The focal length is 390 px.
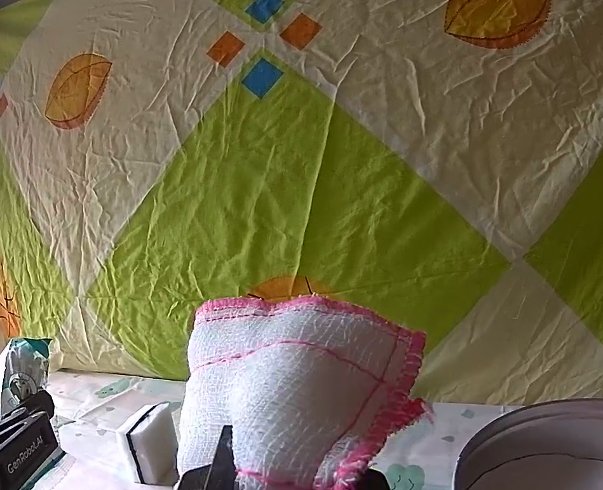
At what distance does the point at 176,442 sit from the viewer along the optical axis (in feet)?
1.028

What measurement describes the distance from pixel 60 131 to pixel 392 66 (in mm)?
466

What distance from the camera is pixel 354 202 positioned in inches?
15.62

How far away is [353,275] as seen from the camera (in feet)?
1.326

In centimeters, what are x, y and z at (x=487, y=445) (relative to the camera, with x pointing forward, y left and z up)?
(22.9, -13.7, -13.5)

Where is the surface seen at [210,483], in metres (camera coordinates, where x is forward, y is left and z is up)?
(0.077, 0.021, -0.055)

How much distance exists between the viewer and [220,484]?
77mm

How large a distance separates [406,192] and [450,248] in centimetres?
7.0

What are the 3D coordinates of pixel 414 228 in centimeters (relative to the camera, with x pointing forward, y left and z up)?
(38.4, -11.3, 2.0)

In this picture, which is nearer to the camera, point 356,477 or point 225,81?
point 356,477

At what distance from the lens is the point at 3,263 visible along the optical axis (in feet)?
1.820

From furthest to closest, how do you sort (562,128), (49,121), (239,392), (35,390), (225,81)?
(49,121) > (225,81) > (562,128) > (35,390) > (239,392)

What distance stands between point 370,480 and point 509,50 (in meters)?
0.435

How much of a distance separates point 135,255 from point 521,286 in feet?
1.516

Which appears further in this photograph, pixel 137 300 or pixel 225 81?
pixel 137 300

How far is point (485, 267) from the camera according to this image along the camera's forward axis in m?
0.374

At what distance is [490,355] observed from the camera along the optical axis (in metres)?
0.394

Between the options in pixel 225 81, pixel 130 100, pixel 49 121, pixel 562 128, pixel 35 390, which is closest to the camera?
pixel 35 390

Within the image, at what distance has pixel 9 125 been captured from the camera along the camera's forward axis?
1.761ft

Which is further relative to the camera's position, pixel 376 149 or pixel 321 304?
pixel 376 149

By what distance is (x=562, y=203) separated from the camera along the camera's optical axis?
0.344 meters

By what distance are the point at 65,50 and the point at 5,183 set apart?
0.252 metres

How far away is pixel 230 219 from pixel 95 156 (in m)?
0.232
